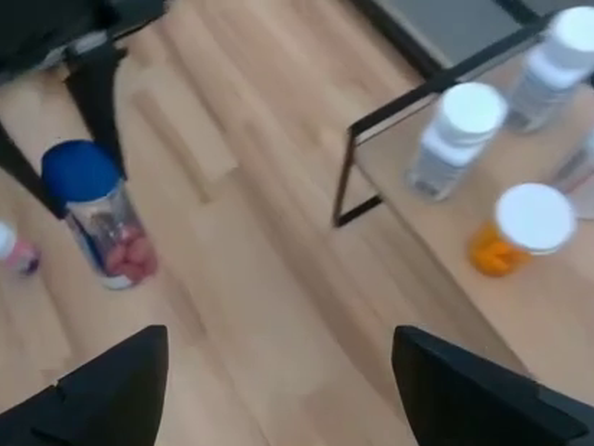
In this picture, the blue-capped bottle near <82, 179> is positioned, with respect to the white aspirin bottle near <583, 38>, to the left.
Along the image's vertical axis, the blue-capped bottle near <82, 179> is displaced from the white aspirin bottle near <583, 38> in this direction: down.
